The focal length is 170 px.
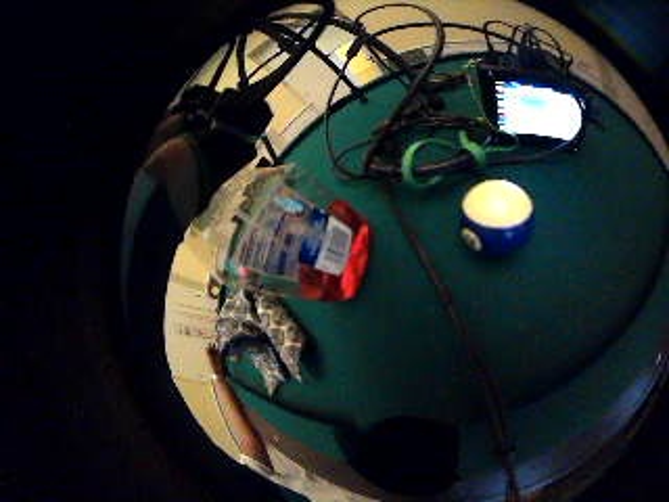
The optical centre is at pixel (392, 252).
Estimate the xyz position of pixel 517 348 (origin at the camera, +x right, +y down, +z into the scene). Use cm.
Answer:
(9.5, 7.2, 9.4)

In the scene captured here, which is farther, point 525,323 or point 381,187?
point 381,187

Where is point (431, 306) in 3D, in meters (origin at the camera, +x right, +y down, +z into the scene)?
(0.033, 0.045, 0.139)

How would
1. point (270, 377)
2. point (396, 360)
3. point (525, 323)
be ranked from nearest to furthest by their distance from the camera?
point (525, 323), point (396, 360), point (270, 377)

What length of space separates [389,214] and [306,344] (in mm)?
208

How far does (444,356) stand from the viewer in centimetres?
12.0

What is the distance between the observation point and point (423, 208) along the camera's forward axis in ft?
0.566

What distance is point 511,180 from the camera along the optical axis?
13.6cm

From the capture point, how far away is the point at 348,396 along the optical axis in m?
0.150

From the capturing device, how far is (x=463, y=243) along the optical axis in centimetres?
14.2

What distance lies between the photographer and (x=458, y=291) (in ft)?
0.431

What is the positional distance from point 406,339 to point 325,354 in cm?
11.6

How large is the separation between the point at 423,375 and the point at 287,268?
140mm

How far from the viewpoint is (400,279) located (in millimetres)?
162

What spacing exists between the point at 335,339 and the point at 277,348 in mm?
99

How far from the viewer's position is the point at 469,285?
129 mm

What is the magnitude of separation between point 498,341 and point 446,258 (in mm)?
84

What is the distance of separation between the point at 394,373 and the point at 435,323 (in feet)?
0.213

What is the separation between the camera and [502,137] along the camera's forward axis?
0.136 metres

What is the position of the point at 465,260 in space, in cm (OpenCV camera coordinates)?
(6.1, 0.6, 13.7)

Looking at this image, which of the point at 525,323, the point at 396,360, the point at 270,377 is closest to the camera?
the point at 525,323

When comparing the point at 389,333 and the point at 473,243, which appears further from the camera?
the point at 389,333

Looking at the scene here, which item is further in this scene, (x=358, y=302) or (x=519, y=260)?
(x=358, y=302)
